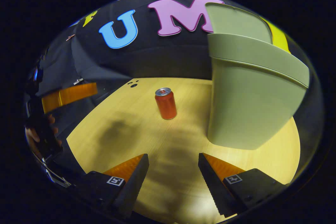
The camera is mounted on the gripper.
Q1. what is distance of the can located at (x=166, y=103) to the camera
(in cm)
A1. 31.8 cm

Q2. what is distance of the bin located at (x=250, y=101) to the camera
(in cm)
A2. 11.8 cm

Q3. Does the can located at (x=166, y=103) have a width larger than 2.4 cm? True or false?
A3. True

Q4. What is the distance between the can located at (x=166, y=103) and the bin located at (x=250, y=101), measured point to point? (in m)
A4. 0.243 m

